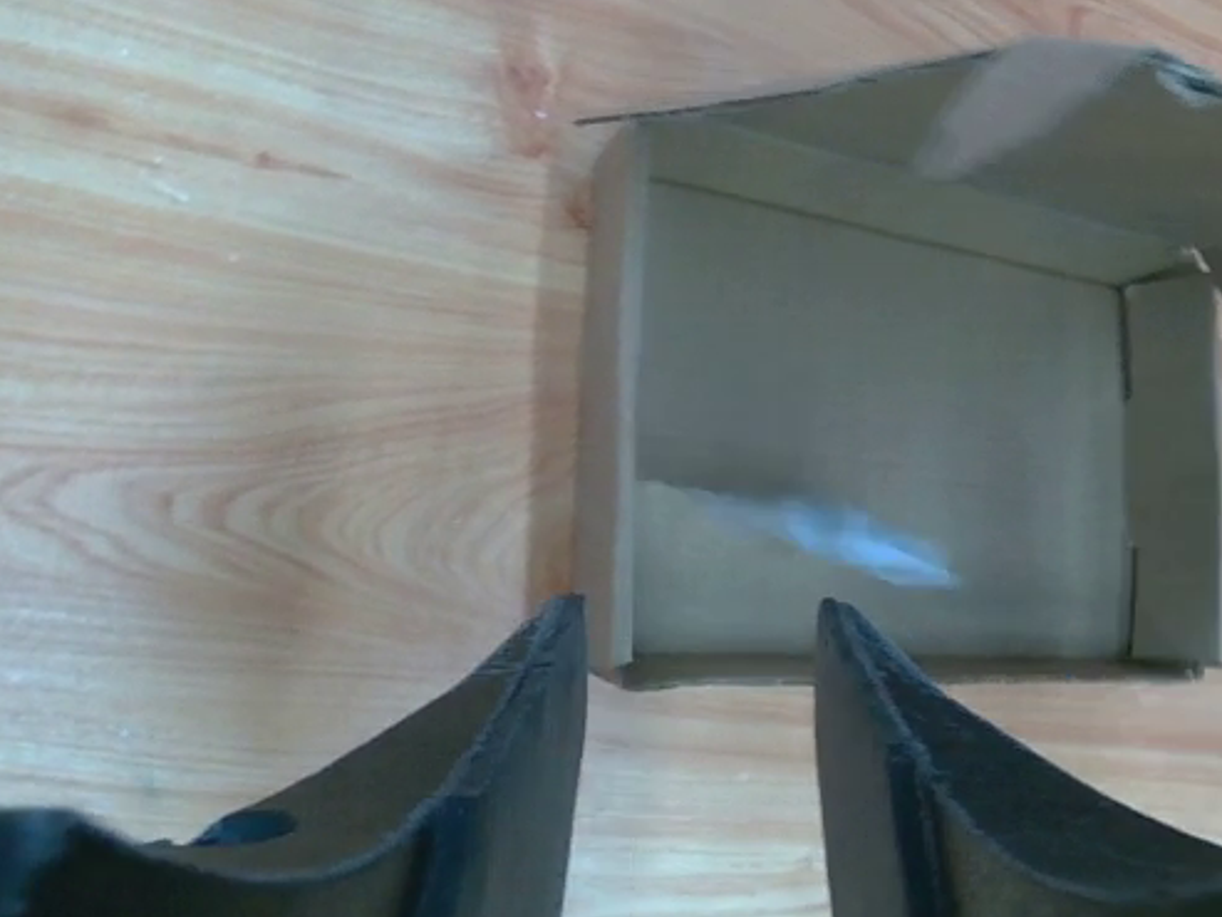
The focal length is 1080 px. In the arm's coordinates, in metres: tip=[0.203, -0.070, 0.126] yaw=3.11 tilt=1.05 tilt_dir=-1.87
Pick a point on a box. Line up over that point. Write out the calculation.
Box: pixel (918, 251)
Where the gripper would land: (481, 605)
Gap right in the picture ≈ 0.132 m
Gap up in the picture ≈ 0.109 m
Picture right, in the arm's axes = (cos(yaw), sin(yaw)) = (cos(3.11), sin(3.11)) = (-1.000, 0.032)
Picture up, in the arm's axes = (-sin(yaw), cos(yaw)) = (-0.032, -1.000)
Move = gap right · picture right + gap up · picture up = 0.132 · (-1.000, 0.032) + 0.109 · (-0.032, -1.000) = (-0.135, -0.105) m
New position = tip + move = (0.203, -0.070) + (-0.135, -0.105) = (0.068, -0.175) m
Distance to move = √((-0.135)² + (-0.105)²) = 0.171 m
Lined up before the move (within 0.02 m)? 0.171 ≥ 0.02, so no
